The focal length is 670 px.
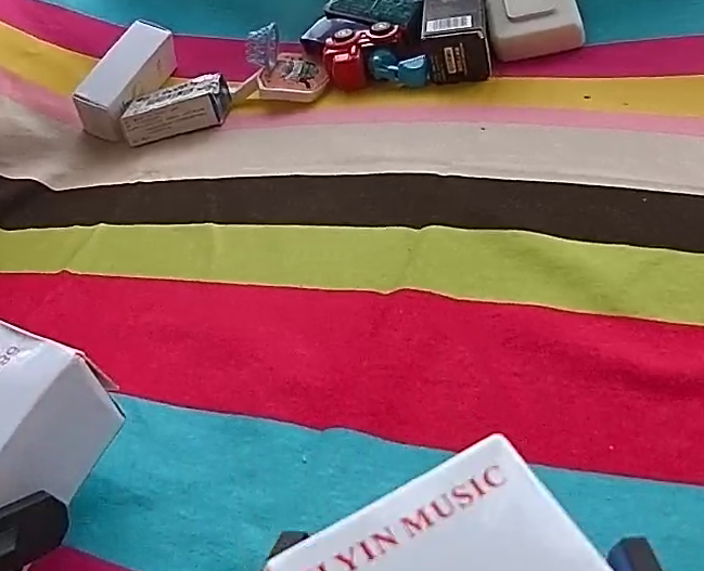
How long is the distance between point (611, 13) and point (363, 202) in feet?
0.803

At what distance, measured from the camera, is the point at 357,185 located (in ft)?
1.086

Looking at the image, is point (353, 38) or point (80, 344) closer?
point (80, 344)

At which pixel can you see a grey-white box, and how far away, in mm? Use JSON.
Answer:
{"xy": [537, 14], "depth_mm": 408}

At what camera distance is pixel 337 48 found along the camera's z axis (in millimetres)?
429

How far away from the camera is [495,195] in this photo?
298 mm

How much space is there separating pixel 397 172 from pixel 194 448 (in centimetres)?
17.4

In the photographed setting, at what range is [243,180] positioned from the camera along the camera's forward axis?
369mm

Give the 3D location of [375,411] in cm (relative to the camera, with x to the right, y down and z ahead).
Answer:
(0.8, 4.1, 21.5)

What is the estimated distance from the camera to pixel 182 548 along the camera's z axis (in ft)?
0.628

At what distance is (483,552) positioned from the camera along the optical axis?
8.2 cm

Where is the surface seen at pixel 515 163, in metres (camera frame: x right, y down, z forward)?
(0.078, -0.061, 0.316)

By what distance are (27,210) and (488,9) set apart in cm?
34.4

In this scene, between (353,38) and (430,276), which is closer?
(430,276)

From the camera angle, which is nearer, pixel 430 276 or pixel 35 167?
pixel 430 276

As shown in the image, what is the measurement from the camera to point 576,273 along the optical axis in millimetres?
244

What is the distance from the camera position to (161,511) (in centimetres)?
20.4

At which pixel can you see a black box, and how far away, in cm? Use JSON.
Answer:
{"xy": [456, 28], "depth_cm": 38.6}

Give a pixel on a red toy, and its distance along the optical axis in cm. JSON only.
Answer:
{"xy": [346, 57], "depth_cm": 42.3}

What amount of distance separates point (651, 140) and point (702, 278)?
4.47 inches
